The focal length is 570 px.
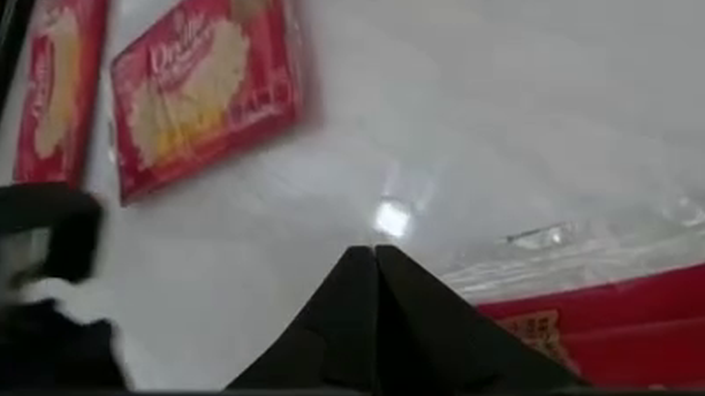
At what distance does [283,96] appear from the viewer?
0.880 ft

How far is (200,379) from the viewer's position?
30.7cm

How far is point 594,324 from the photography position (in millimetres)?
183

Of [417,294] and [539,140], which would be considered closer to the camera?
[417,294]

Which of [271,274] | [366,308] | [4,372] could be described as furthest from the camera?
[271,274]

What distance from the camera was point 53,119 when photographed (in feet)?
1.381

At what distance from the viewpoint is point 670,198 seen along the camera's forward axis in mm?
179

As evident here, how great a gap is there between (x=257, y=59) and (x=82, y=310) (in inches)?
9.12

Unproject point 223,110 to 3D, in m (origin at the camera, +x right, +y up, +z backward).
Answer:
(-0.067, 0.045, -0.293)

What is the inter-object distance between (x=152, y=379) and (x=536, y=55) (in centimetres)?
27.3

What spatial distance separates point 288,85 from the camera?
0.267 meters

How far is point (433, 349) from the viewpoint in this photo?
70 millimetres

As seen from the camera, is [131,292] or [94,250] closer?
[94,250]

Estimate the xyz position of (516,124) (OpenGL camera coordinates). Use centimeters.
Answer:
(6.0, 2.7, -21.0)

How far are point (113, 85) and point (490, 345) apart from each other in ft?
1.193

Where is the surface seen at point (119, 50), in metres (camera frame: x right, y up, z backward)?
(-0.165, 0.104, -0.394)

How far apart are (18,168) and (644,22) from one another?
1.492 ft

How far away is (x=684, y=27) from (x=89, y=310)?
0.374 metres

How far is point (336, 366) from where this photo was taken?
0.204 ft

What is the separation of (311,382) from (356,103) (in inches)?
8.21

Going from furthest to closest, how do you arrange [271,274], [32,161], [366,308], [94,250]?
[32,161] > [271,274] > [94,250] > [366,308]

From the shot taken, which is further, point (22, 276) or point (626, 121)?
point (626, 121)

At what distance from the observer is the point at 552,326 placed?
191 millimetres
